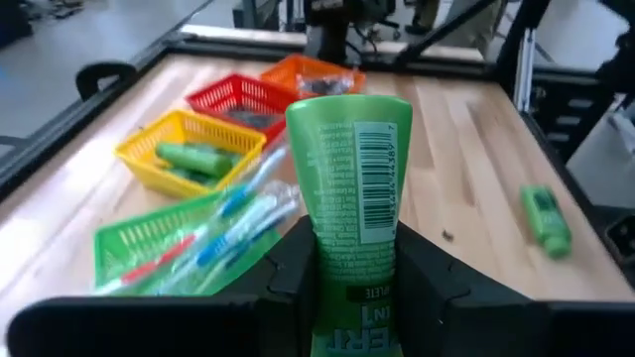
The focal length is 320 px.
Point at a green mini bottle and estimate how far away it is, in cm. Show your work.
Pixel: (548, 223)
Endpoints: (530, 186), (563, 257)
Span in pixels = sqrt((563 - 530)**2 + (257 - 186)**2) = 78 px
True span ~ 9.9 cm
Depth = focal length * true span / span in pixels = 320 * 9.9 / 78 = 40.6 cm
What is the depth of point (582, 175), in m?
1.903
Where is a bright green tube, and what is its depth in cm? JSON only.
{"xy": [349, 129], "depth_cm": 8.2}
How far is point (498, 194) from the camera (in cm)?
44.5
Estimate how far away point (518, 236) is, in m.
0.391
